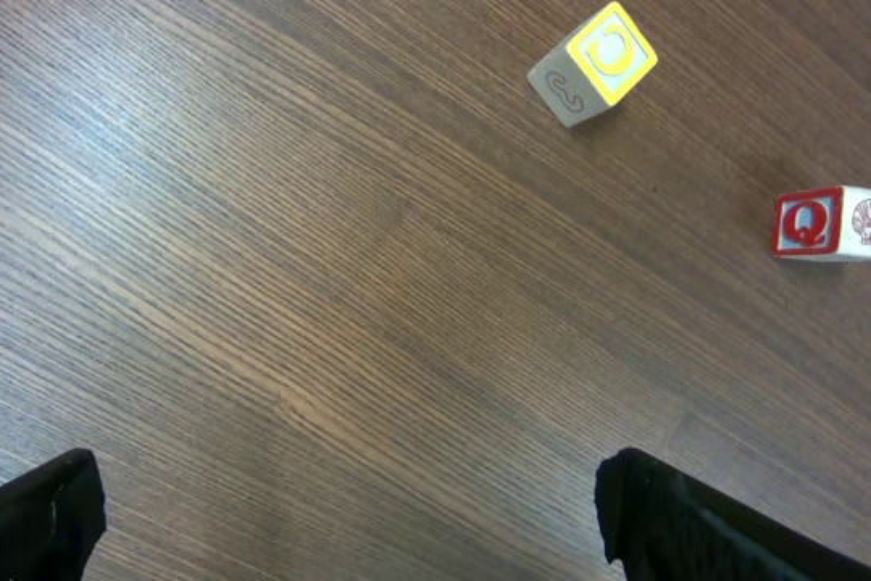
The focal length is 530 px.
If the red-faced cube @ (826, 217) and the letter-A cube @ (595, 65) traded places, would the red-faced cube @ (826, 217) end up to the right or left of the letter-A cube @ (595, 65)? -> left
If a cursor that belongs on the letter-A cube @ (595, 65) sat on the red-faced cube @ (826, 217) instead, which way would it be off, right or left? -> right
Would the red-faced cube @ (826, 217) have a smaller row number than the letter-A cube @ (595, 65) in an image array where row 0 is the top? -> no
